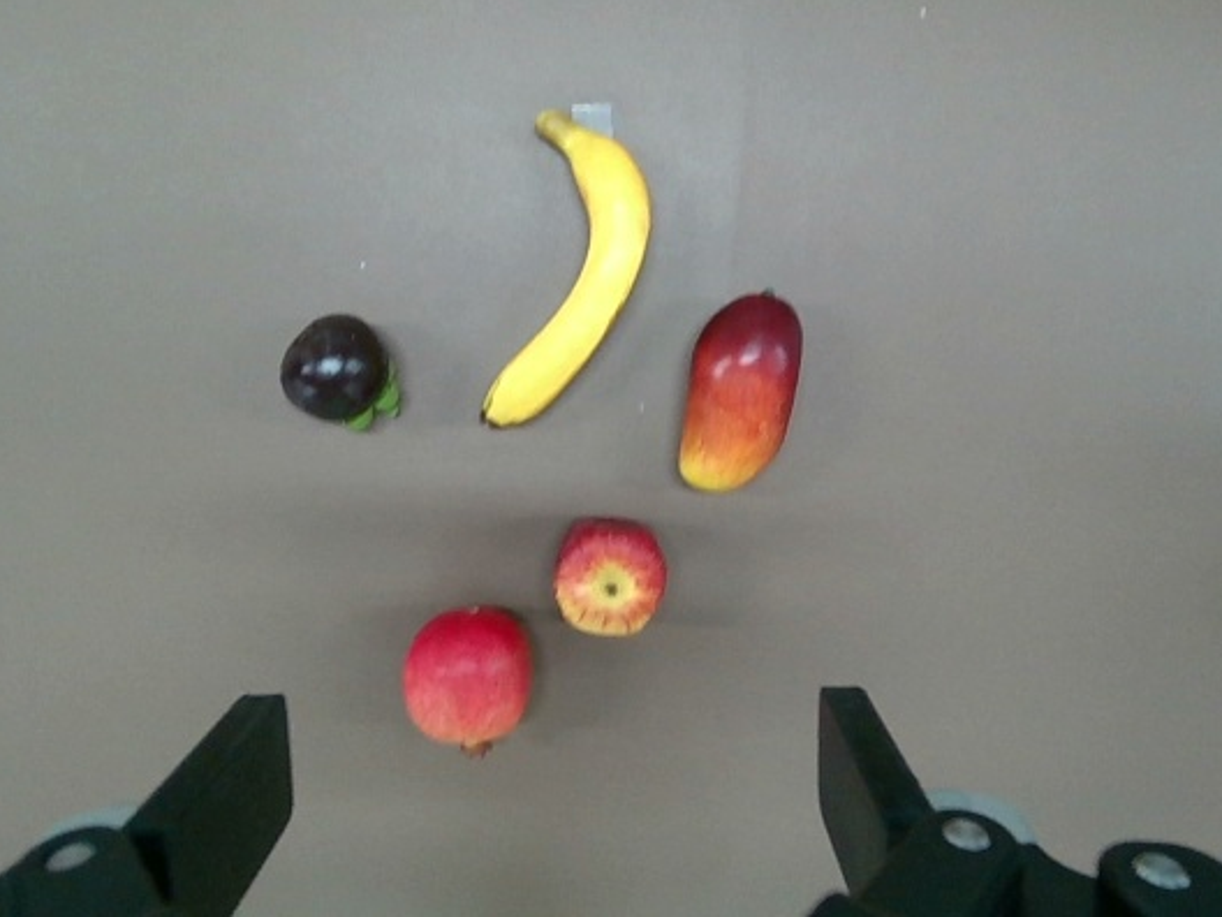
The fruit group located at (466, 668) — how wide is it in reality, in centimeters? 7.3 cm
